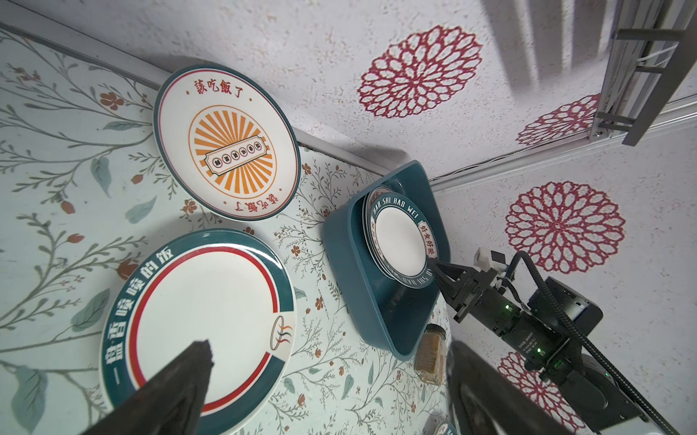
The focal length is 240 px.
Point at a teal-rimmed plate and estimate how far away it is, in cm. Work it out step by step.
Position in the image: (211, 289)
Edges: (115, 299), (290, 355)
Size in the image = sqrt((290 - 115)^2 + (355 - 299)^2) = 184 px
Physical size: about 17.9 cm
Depth = focal length * physical size / size in the image = 240 * 17.9 / 184 = 23.3 cm
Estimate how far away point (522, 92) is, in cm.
41.2
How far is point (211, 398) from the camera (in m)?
0.23
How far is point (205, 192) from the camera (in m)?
0.26
